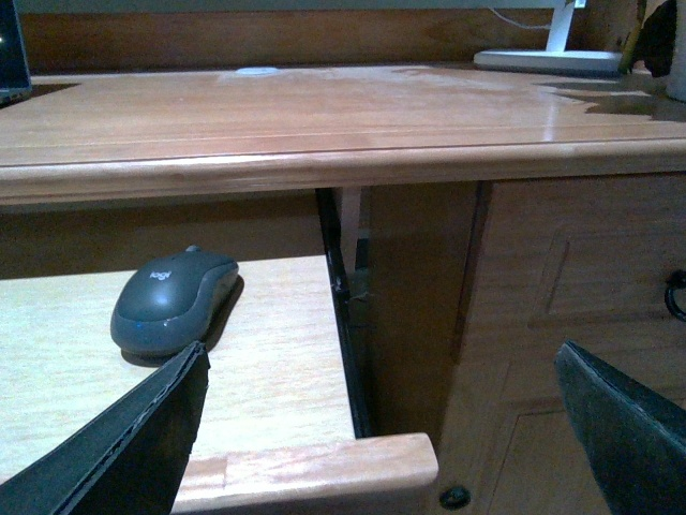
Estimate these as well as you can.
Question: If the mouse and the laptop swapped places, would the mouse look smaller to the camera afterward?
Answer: yes

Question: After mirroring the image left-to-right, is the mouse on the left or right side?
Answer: right

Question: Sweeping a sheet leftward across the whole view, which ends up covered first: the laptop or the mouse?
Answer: the mouse

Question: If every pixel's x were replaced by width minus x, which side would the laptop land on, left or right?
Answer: right

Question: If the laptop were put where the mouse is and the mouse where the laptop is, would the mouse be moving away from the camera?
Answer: yes

